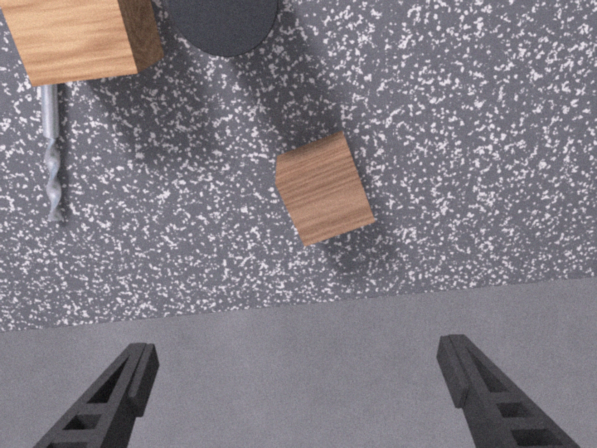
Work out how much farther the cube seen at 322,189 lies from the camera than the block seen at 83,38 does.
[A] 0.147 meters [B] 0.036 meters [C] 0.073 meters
[B] 0.036 meters
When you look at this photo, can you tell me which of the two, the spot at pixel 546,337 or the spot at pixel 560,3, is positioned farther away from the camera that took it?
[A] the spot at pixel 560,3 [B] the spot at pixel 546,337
[B] the spot at pixel 546,337
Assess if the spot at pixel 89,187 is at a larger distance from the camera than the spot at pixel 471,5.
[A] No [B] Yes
[B] Yes
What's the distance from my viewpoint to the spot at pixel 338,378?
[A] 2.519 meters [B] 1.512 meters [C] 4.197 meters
[B] 1.512 meters
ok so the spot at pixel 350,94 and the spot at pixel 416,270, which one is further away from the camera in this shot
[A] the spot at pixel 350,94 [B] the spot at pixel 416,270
[B] the spot at pixel 416,270
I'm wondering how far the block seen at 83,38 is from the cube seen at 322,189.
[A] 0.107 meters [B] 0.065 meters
[A] 0.107 meters
